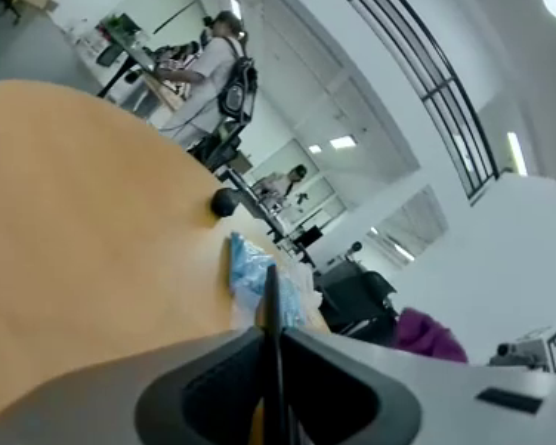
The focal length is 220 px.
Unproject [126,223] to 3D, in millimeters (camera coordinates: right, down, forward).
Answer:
(-199, 3, 259)

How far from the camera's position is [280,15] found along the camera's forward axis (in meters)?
2.578

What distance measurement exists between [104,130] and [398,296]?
2829 millimetres

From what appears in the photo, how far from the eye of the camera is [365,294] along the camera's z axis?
5.105 ft

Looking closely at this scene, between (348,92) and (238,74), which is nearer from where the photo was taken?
(238,74)

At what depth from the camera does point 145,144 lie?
1.485 feet

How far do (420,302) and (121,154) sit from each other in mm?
2673

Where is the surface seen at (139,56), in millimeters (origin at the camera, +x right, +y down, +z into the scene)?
(-1008, -1217, 1241)

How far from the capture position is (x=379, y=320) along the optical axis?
1.458 m

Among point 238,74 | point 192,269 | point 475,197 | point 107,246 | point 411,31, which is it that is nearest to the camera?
point 107,246

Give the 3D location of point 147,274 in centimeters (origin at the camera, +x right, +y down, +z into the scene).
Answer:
(-15.6, 6.3, 24.0)

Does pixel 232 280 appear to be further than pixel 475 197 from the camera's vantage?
No

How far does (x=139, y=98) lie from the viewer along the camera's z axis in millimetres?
2704

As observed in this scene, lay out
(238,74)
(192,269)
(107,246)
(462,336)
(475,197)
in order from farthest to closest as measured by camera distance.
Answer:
(475,197) → (462,336) → (238,74) → (192,269) → (107,246)

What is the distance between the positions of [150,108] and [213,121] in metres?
2.411

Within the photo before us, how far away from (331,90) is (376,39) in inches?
48.74

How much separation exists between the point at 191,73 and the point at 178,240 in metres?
1.321

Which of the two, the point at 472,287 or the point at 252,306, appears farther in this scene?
the point at 472,287

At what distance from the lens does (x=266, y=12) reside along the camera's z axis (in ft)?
8.928

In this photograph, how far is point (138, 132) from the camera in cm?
45.4

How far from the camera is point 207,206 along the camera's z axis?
544mm

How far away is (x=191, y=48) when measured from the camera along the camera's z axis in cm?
251.3

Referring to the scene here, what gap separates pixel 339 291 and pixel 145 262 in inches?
63.73
